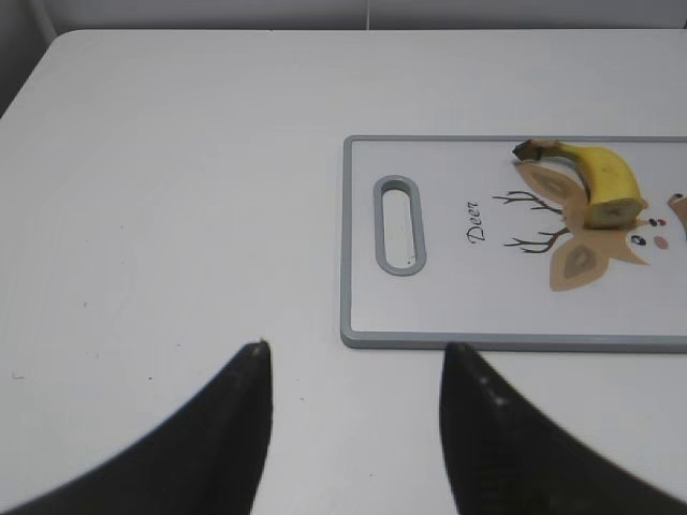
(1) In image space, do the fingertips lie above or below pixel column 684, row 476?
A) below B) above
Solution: B
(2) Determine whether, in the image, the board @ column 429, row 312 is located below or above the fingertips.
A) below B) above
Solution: B
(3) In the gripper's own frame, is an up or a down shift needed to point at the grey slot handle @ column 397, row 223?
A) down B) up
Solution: A
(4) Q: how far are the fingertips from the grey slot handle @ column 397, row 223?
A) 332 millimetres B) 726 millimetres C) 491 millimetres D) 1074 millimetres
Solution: A
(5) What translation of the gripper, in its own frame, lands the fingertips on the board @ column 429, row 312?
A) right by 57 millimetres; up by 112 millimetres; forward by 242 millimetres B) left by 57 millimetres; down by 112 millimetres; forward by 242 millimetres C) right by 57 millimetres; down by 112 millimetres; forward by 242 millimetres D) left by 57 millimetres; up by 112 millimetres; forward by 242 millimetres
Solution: C
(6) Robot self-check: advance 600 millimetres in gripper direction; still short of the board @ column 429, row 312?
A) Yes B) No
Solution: B
